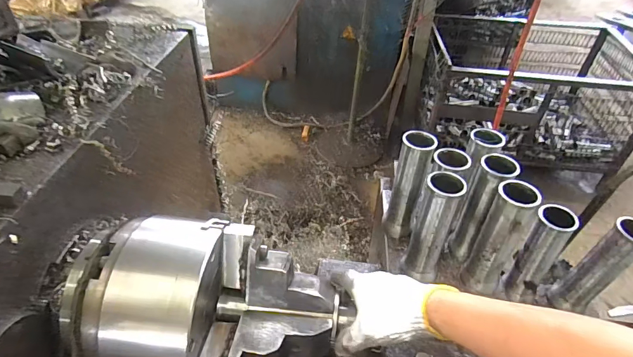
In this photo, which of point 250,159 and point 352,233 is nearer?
point 352,233

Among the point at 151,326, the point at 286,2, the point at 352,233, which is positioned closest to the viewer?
the point at 151,326

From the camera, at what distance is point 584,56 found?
7.372 feet

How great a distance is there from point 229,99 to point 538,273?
2158mm

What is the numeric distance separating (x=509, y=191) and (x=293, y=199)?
1.486 meters

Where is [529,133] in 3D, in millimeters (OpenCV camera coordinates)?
(1031, -219, 1899)

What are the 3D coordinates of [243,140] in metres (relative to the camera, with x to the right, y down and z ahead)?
(-0.426, -0.221, 2.307)

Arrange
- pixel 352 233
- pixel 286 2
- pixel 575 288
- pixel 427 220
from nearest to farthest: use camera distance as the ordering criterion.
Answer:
1. pixel 427 220
2. pixel 575 288
3. pixel 352 233
4. pixel 286 2

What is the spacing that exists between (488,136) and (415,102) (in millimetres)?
1684

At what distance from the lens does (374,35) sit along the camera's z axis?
1.920m

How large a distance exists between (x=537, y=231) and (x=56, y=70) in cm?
71.6

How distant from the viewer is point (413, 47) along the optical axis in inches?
80.31

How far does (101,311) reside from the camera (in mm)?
411

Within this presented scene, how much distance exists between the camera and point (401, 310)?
0.412 metres

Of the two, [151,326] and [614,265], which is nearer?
[151,326]

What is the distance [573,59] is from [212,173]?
2.330 m

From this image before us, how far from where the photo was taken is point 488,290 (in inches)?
23.77

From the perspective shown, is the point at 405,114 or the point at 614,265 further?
the point at 405,114

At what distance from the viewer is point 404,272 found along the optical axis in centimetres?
61.8

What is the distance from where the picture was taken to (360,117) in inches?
89.51

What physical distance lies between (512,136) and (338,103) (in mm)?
991

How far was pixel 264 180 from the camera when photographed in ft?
6.812

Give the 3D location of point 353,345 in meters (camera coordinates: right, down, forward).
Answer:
(0.039, 0.177, 0.417)
